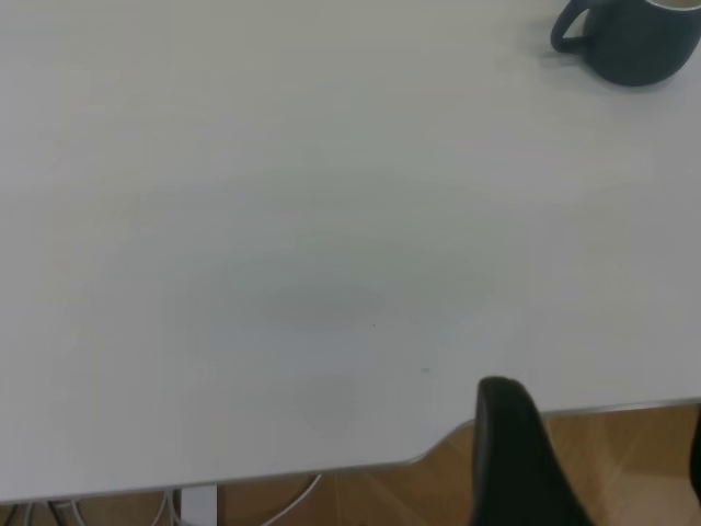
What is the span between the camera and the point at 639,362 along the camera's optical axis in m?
0.479

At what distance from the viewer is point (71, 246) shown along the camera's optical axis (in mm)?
500

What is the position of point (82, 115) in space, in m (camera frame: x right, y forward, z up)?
(-0.223, 0.548, 0.126)

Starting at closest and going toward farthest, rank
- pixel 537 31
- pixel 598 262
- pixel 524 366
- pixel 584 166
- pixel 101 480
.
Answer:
pixel 101 480 < pixel 524 366 < pixel 598 262 < pixel 584 166 < pixel 537 31

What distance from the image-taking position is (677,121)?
1.864 ft

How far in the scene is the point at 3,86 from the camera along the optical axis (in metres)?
0.557

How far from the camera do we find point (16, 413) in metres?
0.448

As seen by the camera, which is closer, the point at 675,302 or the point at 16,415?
the point at 16,415

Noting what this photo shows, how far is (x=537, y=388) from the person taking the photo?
46.9 cm

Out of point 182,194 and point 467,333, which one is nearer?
point 467,333

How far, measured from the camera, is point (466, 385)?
468mm

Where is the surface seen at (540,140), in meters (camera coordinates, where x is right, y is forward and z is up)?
(0.150, 0.555, 0.107)

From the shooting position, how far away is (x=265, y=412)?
1.491 feet

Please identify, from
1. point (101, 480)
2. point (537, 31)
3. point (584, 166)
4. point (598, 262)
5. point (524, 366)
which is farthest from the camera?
point (537, 31)

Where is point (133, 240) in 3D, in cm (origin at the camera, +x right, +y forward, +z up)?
(-16.8, 50.4, 2.3)

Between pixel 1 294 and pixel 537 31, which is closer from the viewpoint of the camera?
pixel 1 294

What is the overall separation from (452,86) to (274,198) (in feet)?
0.610

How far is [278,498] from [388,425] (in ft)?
3.514

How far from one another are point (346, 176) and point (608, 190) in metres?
0.209

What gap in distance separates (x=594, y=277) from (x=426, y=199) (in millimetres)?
139

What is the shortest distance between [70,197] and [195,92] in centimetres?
13.3

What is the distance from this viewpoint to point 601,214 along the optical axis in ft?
1.733

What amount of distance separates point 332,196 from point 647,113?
0.278m
